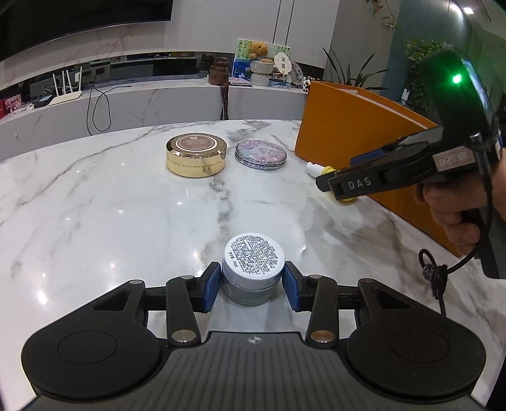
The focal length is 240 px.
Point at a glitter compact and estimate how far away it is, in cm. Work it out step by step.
Location: (259, 154)
Edge pixels: (235, 150), (286, 159)
Size in the image = sqrt((286 - 235)^2 + (159 - 150)^2) = 52 px
Actual size: about 6.7 cm
Distance = focal length * actual size / size in the image = 240 * 6.7 / 52 = 30.9 cm
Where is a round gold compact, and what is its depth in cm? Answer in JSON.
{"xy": [194, 154], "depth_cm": 24.4}
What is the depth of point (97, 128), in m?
0.99
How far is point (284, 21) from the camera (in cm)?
120.0
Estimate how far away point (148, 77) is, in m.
1.20
